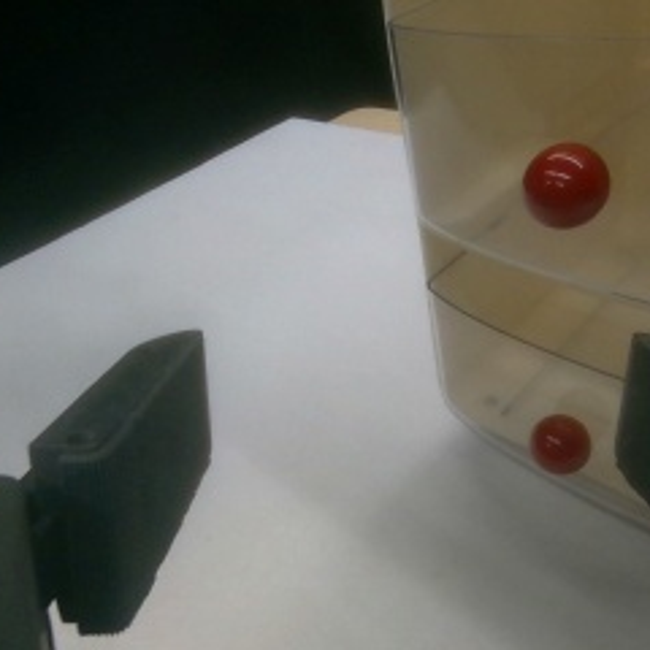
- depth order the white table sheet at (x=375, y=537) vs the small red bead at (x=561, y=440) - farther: white table sheet
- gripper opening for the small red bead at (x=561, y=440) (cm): 1.6
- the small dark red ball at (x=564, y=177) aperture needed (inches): 0.6
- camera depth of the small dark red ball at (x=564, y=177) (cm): 11.8
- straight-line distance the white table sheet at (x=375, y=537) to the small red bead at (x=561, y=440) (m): 0.089
